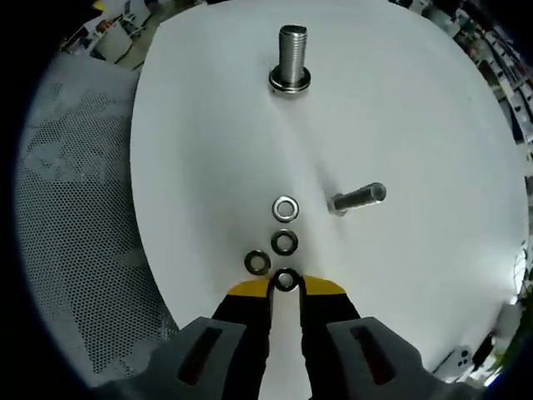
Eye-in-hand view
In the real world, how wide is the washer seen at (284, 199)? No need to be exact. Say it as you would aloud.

nineteen millimetres

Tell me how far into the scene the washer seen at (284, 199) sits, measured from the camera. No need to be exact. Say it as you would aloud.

one hundred twenty-eight millimetres

